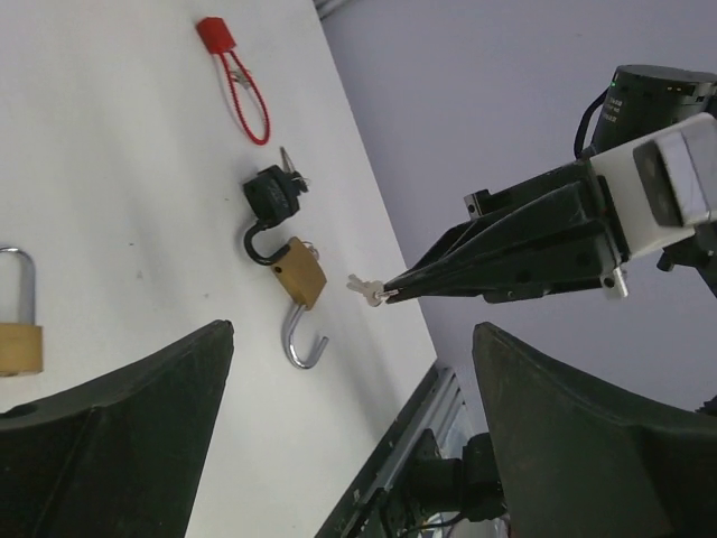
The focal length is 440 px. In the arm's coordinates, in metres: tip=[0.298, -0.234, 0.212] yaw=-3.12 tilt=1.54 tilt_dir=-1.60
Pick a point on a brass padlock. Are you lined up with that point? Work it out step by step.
Brass padlock: pixel (20, 339)
Where the gripper would land if it went straight down: (35, 421)
Gap right in the image ~ -0.028 m
Gap up in the image ~ 0.033 m
Image right, in the arm's axes = (cos(yaw), sin(yaw)) = (cos(-3.12), sin(-3.12)) = (-1.000, -0.022)
Image up, in the arm's axes = (-sin(yaw), cos(yaw)) = (0.022, -1.000)
Move = gap right * image right + gap up * image up = -0.028 * (-1.000, -0.022) + 0.033 * (0.022, -1.000) = (0.029, -0.032) m
Target = tip + move = (0.298, -0.234) + (0.029, -0.032) = (0.327, -0.266) m
Length of the move = sqrt(0.029**2 + (-0.032)**2) = 0.043 m
Lined up (within 0.02 m)? 0.043 >= 0.02, so no
